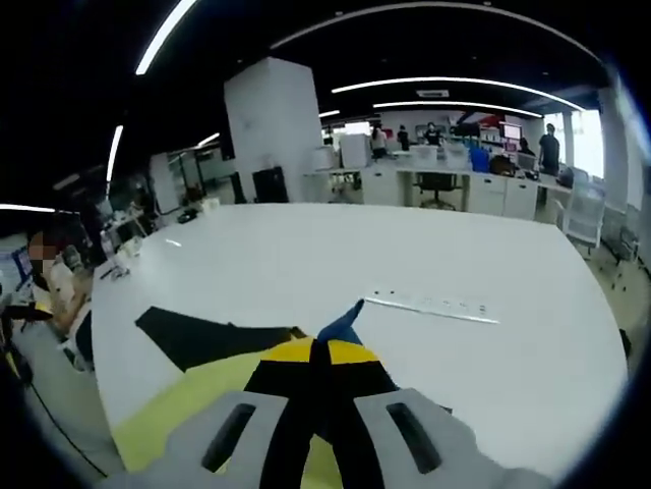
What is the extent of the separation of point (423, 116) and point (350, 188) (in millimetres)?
4076

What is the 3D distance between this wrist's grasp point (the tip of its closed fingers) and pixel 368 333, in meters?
0.244

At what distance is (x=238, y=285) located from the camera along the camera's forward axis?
20.93 inches

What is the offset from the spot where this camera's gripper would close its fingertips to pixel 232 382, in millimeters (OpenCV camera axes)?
(-152, 162, 142)

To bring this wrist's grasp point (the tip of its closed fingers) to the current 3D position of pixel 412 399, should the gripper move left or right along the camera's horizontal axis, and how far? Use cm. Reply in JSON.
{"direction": "right", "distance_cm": 1.8}

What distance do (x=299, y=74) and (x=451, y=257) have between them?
3405 millimetres

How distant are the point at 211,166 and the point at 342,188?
4504 millimetres

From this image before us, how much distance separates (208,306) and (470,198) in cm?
221.8

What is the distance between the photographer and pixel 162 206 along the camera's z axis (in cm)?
515.3

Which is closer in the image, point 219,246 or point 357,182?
point 219,246

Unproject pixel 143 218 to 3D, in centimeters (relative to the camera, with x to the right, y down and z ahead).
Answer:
(-437.7, -66.4, 394.6)

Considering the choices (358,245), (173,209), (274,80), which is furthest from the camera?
(173,209)

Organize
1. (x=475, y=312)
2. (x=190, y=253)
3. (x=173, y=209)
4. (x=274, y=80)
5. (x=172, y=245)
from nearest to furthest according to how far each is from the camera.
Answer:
(x=475, y=312) → (x=190, y=253) → (x=172, y=245) → (x=274, y=80) → (x=173, y=209)

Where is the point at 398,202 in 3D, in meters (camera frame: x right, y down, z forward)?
(0.839, -0.473, 2.223)

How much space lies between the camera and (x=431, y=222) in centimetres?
70.3

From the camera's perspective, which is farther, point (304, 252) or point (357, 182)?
point (357, 182)

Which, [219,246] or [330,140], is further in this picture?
[330,140]

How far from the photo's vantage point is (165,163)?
4.955 m

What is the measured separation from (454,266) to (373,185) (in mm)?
1904

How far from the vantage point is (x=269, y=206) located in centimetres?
126.0

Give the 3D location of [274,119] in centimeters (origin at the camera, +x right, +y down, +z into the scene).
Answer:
(-62.2, -165.0, 243.7)

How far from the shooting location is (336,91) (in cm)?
434.2

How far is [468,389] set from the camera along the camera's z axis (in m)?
0.196

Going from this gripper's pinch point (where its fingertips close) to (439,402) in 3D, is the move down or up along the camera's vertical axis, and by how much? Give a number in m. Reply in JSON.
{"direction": "down", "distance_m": 0.153}

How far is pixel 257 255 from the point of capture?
67.9 centimetres

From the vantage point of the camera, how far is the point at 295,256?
63.5 cm

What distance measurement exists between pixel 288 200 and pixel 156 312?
2.570m
